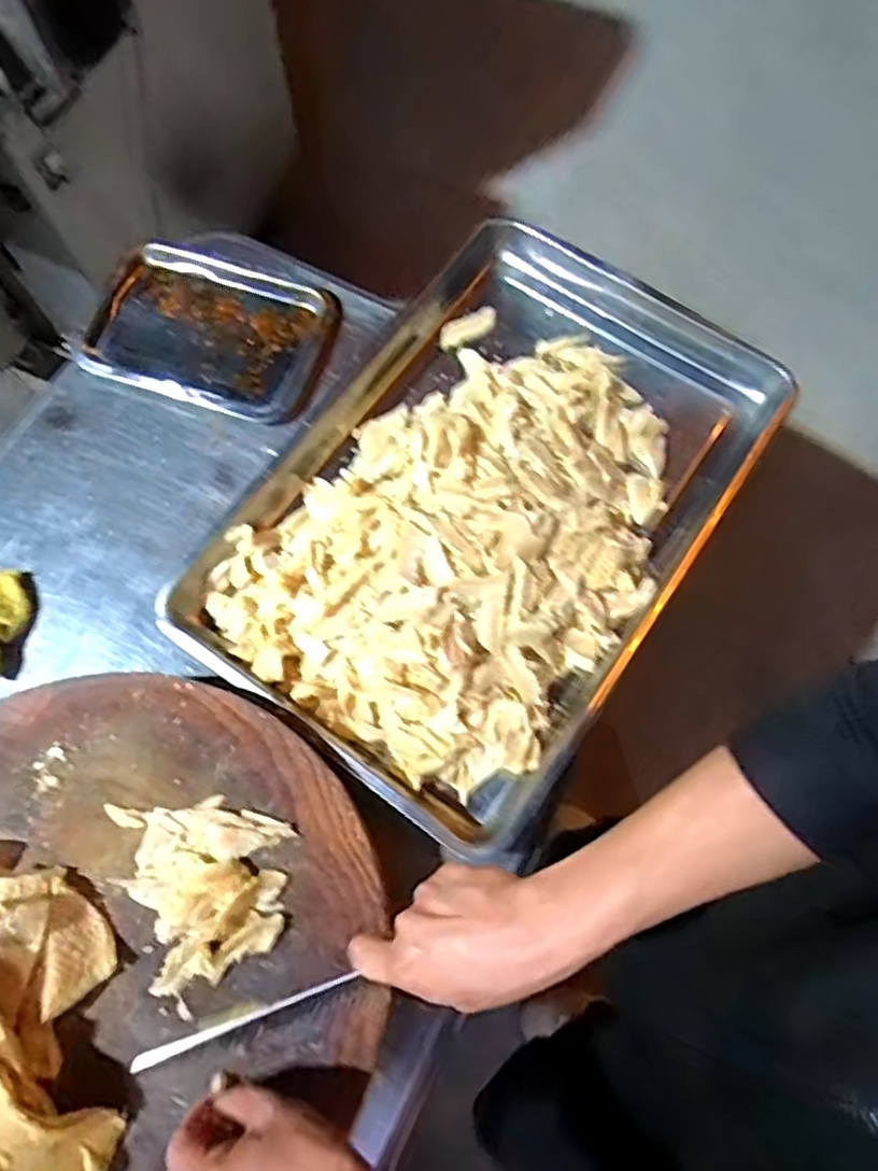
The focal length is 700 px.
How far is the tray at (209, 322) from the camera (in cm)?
80.2
